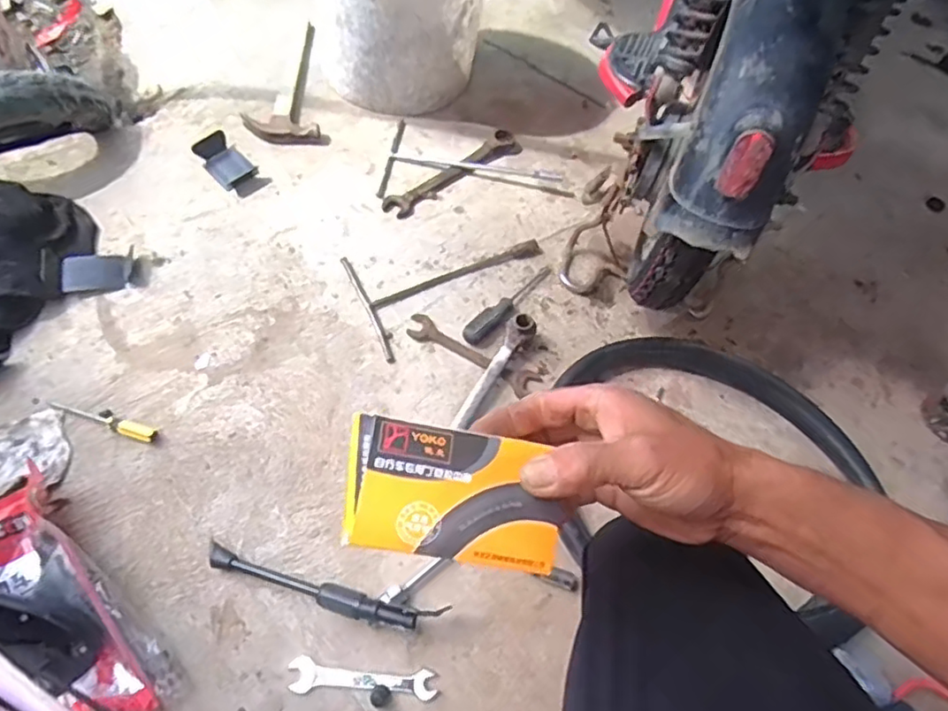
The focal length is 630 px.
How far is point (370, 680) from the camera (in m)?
0.65
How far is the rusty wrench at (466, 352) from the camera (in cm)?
85.0
